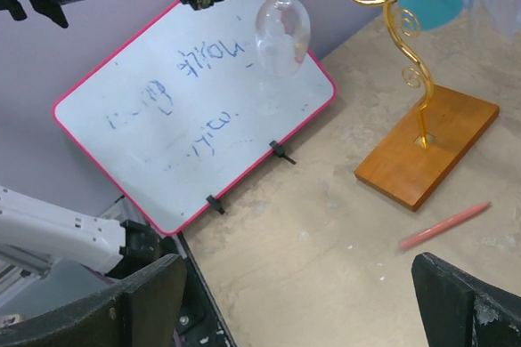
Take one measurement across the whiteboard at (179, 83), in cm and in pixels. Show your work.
Physical span: about 29.5 cm
Edge pixels: (137, 34), (252, 168)
Apparent span = sqrt((252 - 137)^2 + (168 - 34)^2) = 177 px
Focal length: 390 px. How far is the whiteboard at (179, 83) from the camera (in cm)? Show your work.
Distance = focal length * physical span / apparent span = 390 * 29.5 / 177 = 65.0 cm
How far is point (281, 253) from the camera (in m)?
0.630
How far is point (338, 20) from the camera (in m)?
0.834
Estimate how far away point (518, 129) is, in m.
0.575
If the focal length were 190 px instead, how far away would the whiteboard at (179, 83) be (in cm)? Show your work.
Distance = focal length * physical span / apparent span = 190 * 29.5 / 177 = 31.7 cm
